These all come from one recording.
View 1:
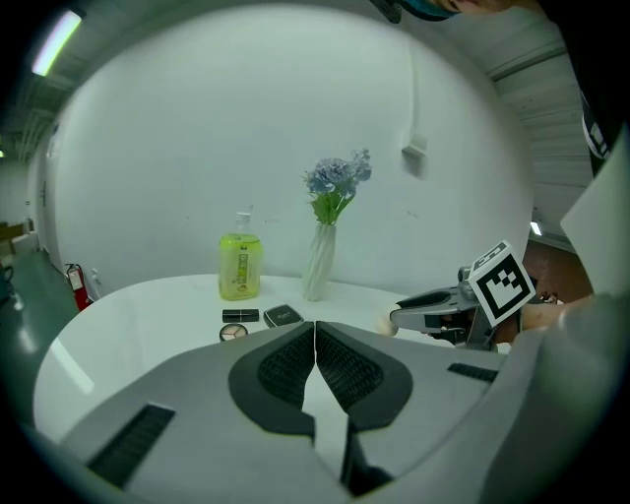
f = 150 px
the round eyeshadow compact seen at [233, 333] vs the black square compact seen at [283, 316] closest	The round eyeshadow compact.
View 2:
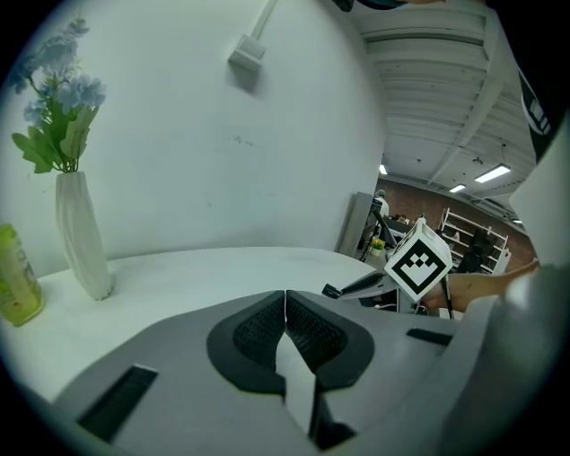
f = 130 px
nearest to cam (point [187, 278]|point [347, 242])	Point [187, 278].
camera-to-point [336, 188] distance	81.3cm.
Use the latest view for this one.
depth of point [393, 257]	15.0cm.
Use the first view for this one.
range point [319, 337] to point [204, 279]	42.7cm.
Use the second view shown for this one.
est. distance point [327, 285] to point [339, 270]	17.0cm.
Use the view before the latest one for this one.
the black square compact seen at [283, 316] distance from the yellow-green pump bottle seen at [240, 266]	14.3cm.
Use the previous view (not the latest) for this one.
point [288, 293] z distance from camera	41.6cm.
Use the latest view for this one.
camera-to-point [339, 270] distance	40.2cm.
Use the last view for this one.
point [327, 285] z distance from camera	25.7cm.
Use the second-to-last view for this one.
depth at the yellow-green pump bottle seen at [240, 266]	30.8cm.
